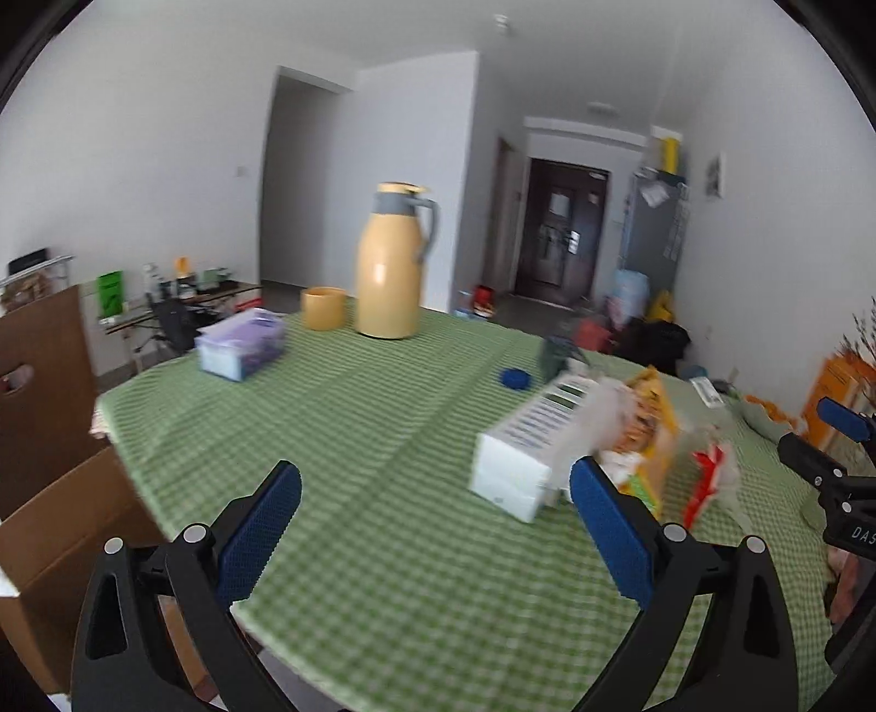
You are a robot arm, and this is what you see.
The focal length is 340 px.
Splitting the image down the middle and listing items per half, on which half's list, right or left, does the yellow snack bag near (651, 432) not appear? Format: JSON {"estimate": "left"}
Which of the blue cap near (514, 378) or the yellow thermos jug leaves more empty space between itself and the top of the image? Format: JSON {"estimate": "the blue cap"}
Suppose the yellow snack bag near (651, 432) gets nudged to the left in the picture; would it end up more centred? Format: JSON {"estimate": "yes"}
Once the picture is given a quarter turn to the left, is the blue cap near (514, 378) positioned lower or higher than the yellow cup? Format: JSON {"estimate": "higher"}
